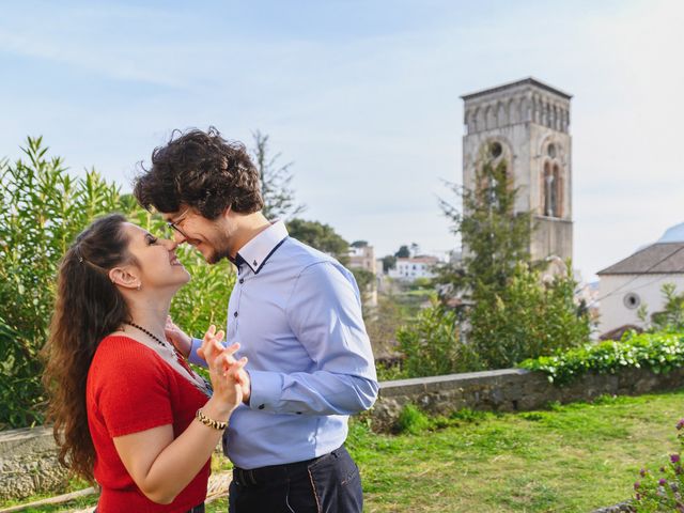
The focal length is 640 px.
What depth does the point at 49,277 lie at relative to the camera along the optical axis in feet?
16.0

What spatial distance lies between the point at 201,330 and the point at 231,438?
3.19m

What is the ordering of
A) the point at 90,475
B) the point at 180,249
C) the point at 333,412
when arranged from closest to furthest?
the point at 333,412 < the point at 90,475 < the point at 180,249

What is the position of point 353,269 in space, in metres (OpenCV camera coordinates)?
(0.62, 0.74, 35.41)

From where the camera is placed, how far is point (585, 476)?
5.05 metres

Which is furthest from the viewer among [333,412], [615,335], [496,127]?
[496,127]

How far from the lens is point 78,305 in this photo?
206 centimetres

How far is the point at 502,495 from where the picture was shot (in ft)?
15.1

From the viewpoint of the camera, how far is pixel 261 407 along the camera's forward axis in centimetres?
179

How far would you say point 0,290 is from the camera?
15.4 feet

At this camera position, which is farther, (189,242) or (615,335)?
(615,335)

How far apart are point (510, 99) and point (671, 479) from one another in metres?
38.5

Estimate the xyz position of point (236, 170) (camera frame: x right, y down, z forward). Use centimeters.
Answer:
(-33, -27, 203)

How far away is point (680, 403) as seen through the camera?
7.80 m

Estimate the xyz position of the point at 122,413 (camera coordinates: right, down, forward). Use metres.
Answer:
(-0.61, 0.44, 1.78)

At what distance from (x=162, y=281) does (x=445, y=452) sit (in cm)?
425

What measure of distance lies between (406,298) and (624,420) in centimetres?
3192

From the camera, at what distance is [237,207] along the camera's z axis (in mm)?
2074

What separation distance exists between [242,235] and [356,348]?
542mm

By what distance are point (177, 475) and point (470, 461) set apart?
4.19 m

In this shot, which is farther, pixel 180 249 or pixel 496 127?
pixel 496 127

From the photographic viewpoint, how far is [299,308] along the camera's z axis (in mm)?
1919
